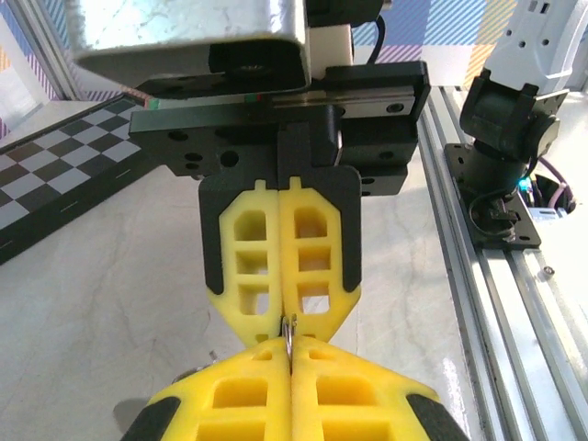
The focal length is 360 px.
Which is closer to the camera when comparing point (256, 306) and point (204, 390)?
point (204, 390)

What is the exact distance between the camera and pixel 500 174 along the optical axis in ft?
1.329

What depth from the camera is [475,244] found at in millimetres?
395

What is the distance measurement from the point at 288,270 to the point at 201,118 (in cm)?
5.7

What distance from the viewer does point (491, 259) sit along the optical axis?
0.383 meters

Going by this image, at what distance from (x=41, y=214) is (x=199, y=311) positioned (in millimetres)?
236

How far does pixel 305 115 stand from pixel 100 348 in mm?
319

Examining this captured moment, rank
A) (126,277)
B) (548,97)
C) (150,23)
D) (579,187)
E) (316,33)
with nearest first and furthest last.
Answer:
(150,23), (316,33), (548,97), (126,277), (579,187)

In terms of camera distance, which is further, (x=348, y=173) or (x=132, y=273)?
(x=132, y=273)

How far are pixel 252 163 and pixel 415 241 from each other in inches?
13.04

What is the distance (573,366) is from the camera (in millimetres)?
297

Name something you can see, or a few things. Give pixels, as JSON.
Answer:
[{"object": "thin metal keyring", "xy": [289, 329]}]

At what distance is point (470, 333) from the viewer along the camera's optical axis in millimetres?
327

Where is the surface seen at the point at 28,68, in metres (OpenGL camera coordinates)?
(-0.507, 0.298, -0.694)

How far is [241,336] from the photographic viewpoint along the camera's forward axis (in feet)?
0.384

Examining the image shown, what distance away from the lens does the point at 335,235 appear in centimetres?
11.3

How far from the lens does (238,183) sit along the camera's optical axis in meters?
0.116

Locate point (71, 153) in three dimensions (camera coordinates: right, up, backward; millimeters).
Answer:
(-304, 95, -500)
